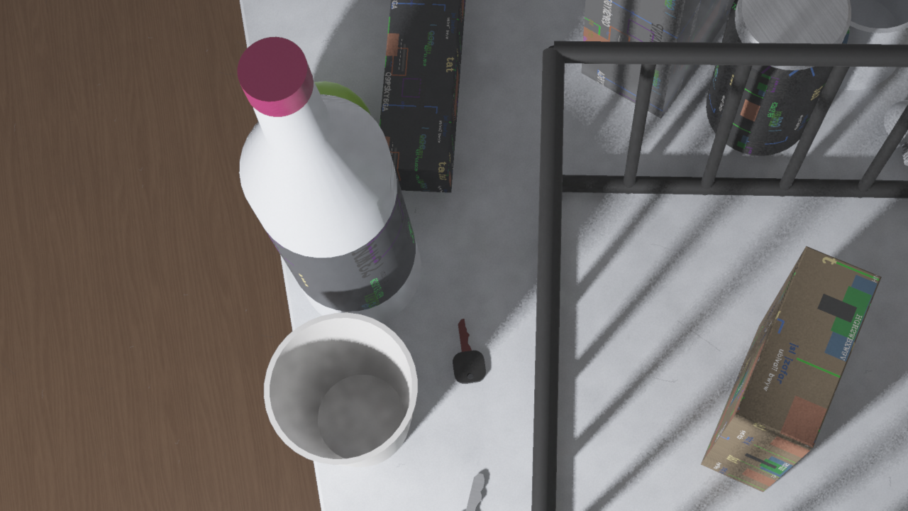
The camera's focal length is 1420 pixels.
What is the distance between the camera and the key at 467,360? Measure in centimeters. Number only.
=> 86.4
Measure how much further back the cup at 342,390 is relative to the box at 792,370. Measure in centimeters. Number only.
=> 17.5
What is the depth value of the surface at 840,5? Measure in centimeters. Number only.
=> 76.5
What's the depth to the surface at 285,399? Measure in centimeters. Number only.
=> 79.9
